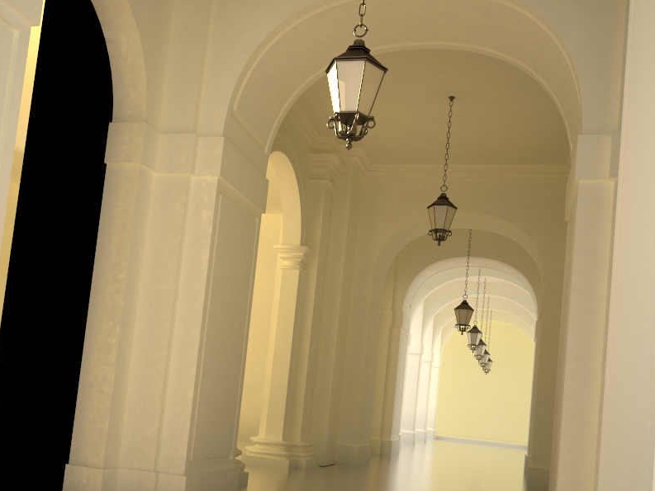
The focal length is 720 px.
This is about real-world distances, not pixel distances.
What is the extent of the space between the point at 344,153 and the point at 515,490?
24.9ft

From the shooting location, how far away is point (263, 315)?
2111 cm

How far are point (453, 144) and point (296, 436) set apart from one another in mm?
6505

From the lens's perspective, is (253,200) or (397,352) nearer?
(253,200)

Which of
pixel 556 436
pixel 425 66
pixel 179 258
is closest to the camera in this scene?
pixel 556 436

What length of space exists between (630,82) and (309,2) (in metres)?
5.02

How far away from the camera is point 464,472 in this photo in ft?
53.7

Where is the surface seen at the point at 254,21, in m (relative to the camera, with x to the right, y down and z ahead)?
(-0.78, -2.38, 8.10)

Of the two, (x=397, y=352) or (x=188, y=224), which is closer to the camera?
(x=188, y=224)

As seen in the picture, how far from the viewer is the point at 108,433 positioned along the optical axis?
704 cm

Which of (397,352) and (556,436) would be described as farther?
(397,352)

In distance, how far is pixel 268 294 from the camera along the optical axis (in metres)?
21.2

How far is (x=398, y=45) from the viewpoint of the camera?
9043mm

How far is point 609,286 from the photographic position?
21.2ft

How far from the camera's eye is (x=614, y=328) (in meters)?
3.31

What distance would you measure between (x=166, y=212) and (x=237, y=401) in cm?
243

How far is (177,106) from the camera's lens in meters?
8.00

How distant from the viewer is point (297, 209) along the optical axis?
1411 cm

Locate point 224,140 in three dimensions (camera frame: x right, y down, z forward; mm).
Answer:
(-1098, -1098, 7848)

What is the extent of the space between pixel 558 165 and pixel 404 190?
10.5 ft

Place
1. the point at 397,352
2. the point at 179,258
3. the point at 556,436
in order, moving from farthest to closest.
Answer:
the point at 397,352, the point at 179,258, the point at 556,436

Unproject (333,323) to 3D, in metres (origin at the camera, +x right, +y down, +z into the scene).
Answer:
(0.12, 1.60, 14.87)

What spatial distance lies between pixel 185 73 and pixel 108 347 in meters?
3.07
